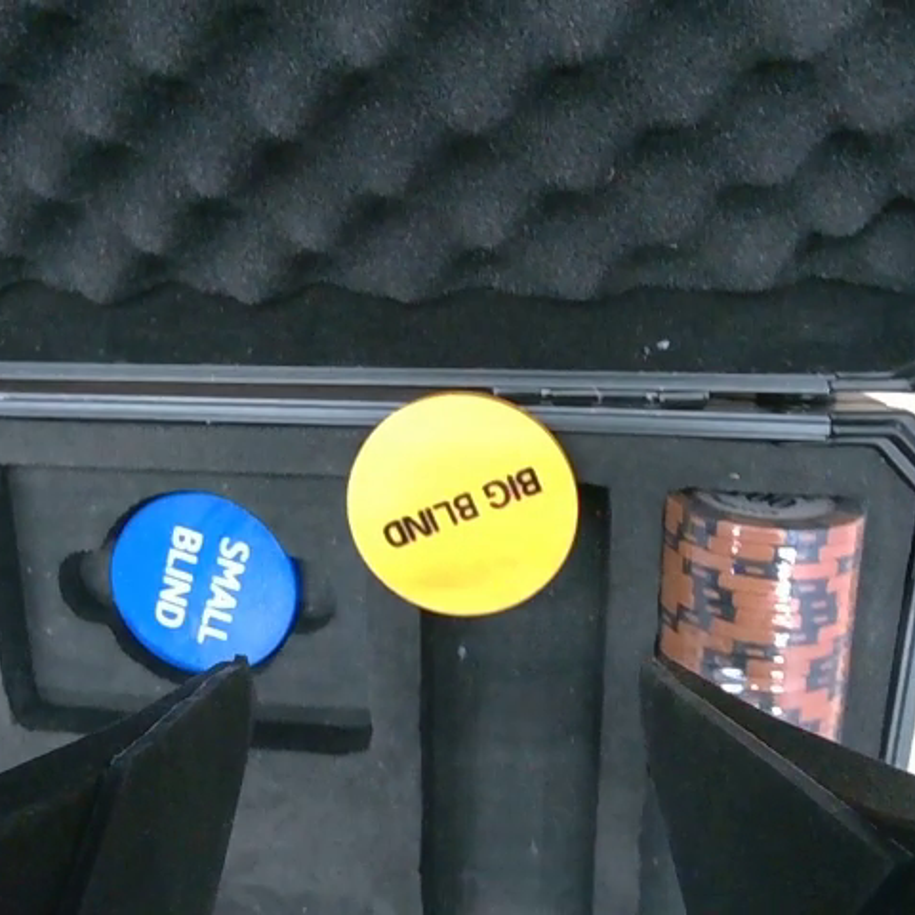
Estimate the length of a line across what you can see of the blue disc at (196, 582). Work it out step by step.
Actual span: about 4.8 cm
Endpoints: (111, 582), (296, 582)
Apparent span = 296 - 111 = 185 px
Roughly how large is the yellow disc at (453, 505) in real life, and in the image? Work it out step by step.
Actual span: about 4.7 cm
Endpoints: (347, 505), (576, 505)
Apparent span = 576 - 347 = 229 px
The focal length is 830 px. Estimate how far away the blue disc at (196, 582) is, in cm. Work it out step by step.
Depth = focal length * actual span / apparent span = 830 * 4.8 / 185 = 21.5 cm
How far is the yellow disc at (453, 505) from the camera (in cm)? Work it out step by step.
Depth = focal length * actual span / apparent span = 830 * 4.7 / 229 = 17.0 cm
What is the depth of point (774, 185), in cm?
14.8
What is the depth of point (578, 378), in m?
0.16
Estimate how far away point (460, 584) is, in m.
0.18
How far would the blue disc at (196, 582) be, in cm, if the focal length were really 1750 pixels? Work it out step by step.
Depth = focal length * actual span / apparent span = 1750 * 4.8 / 185 = 45.4 cm
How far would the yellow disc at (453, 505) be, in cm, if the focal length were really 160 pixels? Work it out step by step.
Depth = focal length * actual span / apparent span = 160 * 4.7 / 229 = 3.3 cm
